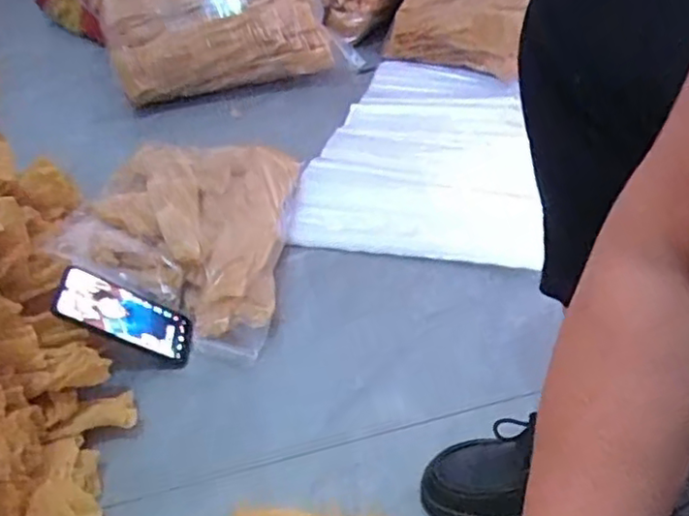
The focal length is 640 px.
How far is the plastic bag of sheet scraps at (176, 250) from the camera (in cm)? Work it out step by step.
Edges: (52, 245), (284, 243)
True span: about 32.7 cm
Span in pixels = sqrt((284 - 52)^2 + (245 - 243)^2) = 232 px
Distance = focal length * true span / span in pixels = 640 * 32.7 / 232 = 90.2 cm
